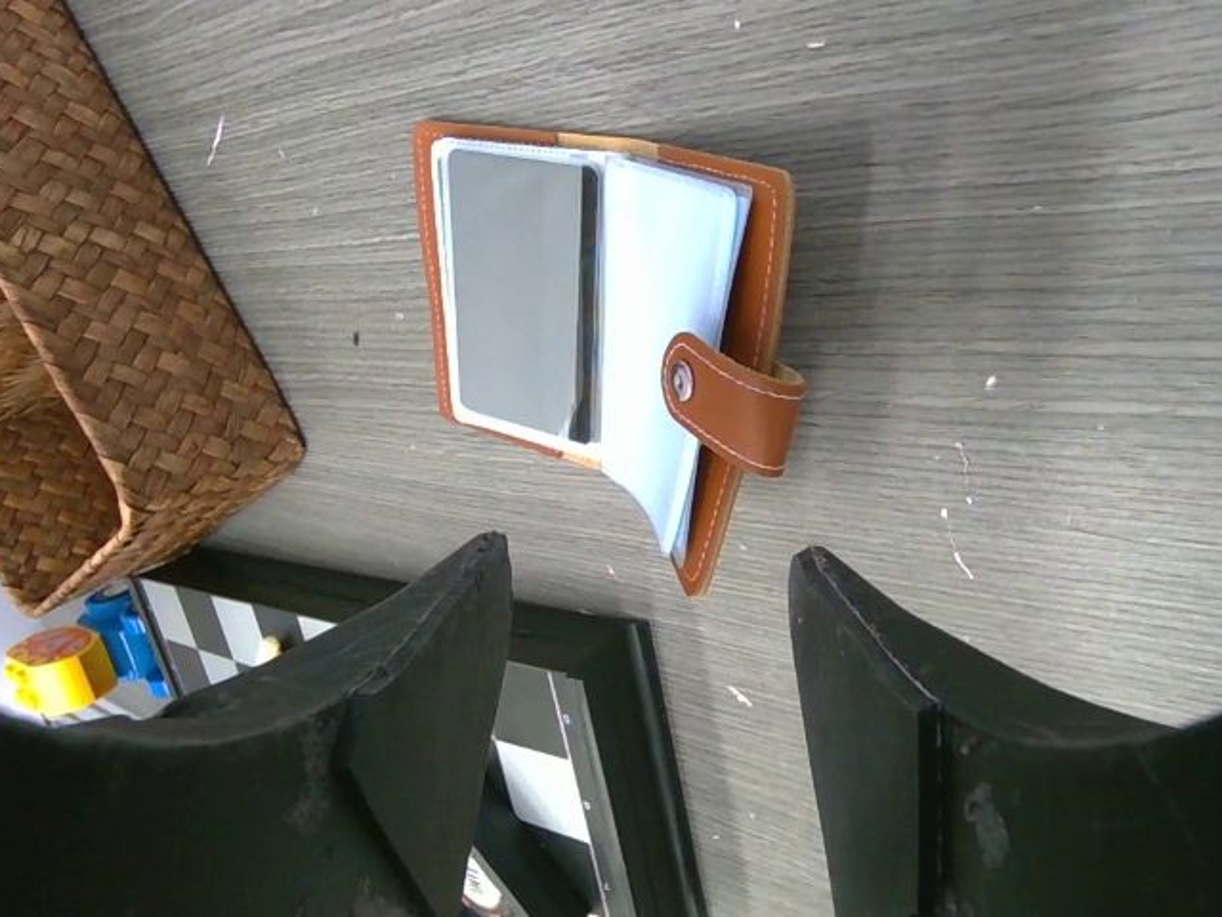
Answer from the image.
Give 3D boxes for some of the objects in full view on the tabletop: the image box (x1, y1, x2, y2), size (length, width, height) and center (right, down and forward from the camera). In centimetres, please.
- brown leather wallet: [412, 122, 804, 596], [11.9, 8.0, 5.6], [1.9, -3.0, 20.8] cm

